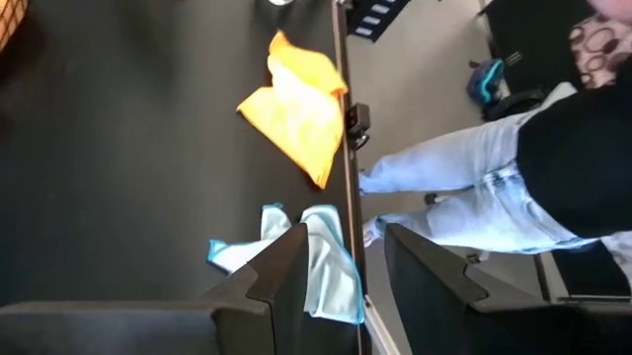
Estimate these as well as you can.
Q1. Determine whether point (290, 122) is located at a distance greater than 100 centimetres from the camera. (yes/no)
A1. No.

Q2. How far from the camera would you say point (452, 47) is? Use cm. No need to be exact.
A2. 215 centimetres, roughly.

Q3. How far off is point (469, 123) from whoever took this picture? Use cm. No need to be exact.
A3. I'd say 199 centimetres.

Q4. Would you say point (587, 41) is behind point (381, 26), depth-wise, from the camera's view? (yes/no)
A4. Yes.

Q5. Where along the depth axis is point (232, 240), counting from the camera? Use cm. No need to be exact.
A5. 48 centimetres or so.

